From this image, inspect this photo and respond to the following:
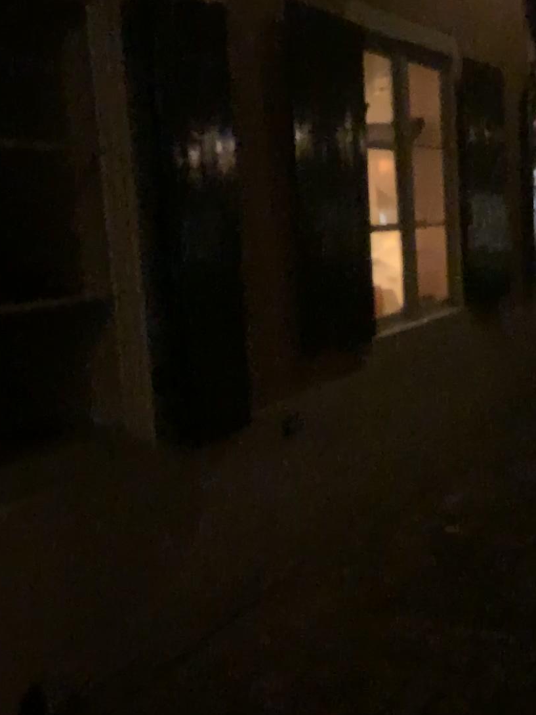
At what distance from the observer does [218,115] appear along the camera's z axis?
3620 millimetres

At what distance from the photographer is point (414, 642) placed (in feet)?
11.8

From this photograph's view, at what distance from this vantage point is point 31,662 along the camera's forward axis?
2.94 metres

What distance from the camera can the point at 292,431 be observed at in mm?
4415

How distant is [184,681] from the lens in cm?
340

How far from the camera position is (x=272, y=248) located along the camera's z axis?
14.1 feet

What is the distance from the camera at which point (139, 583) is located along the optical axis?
11.3ft

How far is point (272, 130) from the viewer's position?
4.31m

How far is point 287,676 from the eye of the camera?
3400mm
